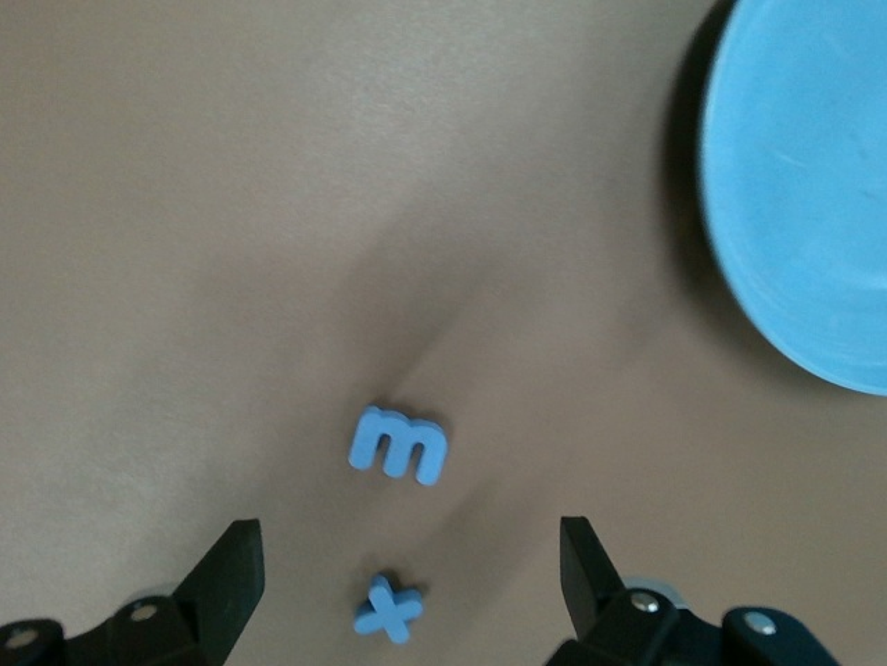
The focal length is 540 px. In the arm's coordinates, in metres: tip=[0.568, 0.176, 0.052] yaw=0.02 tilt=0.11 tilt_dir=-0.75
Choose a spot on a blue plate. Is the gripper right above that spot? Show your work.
Blue plate: at (811, 194)
Where the gripper would land: (407, 460)
Offset right in the image: about 0.163 m
Offset up in the image: about 0.102 m
Image right, in the arm's axes = (cos(yaw), sin(yaw)) = (cos(0.02), sin(0.02)) = (1.000, 0.020)
Image up, in the arm's axes = (-sin(yaw), cos(yaw)) = (-0.020, 1.000)
Move = offset right * image right + offset up * image up = 0.163 * (1.000, 0.020) + 0.102 * (-0.020, 1.000) = (0.161, 0.105) m
New position = tip + move = (0.568, 0.176) + (0.161, 0.105) = (0.729, 0.281) m
Length of the move = sqrt(0.161^2 + 0.105^2) = 0.192 m
Lined up (within 0.02 m)? 0.192 >= 0.02, so no
